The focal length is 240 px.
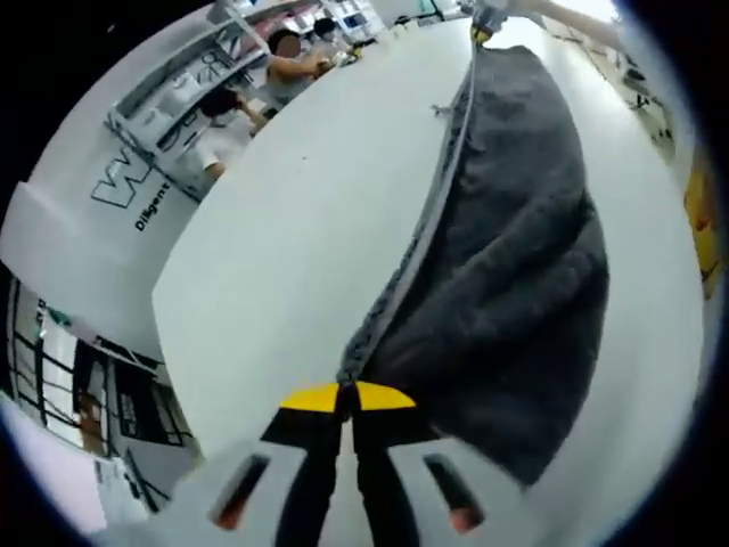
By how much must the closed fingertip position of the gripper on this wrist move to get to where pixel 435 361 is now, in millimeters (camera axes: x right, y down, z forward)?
(46, 0, 2)

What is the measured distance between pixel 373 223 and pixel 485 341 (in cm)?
16.3

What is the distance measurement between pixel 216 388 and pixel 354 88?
0.79m

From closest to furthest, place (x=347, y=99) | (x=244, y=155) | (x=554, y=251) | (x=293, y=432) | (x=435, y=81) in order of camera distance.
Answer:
(x=293, y=432) < (x=554, y=251) < (x=435, y=81) < (x=347, y=99) < (x=244, y=155)

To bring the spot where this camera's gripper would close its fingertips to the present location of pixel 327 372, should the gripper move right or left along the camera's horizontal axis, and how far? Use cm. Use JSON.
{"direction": "left", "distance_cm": 2.5}

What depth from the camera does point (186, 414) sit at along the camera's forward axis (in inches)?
10.52

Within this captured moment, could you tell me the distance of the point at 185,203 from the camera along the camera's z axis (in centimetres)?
183.1

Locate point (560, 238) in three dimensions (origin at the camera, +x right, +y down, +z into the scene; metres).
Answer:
(0.131, -0.023, 0.114)

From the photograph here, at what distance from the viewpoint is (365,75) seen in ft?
2.02

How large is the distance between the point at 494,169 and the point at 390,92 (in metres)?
0.40

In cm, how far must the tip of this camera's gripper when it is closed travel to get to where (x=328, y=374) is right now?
7.6

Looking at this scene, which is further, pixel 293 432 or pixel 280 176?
pixel 280 176

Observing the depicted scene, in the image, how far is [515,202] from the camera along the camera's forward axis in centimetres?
14.1

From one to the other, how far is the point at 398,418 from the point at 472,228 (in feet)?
0.43

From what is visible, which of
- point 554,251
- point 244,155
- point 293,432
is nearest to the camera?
point 293,432

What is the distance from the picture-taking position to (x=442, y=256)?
0.16 meters

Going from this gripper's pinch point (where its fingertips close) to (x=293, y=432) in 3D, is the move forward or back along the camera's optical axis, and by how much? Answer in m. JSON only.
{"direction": "back", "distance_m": 0.054}

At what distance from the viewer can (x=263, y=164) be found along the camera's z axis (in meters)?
0.56

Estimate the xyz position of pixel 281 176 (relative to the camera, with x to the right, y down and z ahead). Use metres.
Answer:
(-0.158, -0.196, 0.438)

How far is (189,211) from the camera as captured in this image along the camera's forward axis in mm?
1889

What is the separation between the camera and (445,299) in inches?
5.23

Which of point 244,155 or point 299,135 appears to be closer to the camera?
point 299,135

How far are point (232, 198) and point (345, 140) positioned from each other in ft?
1.18

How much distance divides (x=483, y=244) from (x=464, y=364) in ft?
0.26

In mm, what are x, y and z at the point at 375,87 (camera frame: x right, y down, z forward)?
(39, -487, 488)

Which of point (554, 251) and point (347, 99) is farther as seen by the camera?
point (347, 99)

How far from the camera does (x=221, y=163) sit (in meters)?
1.26
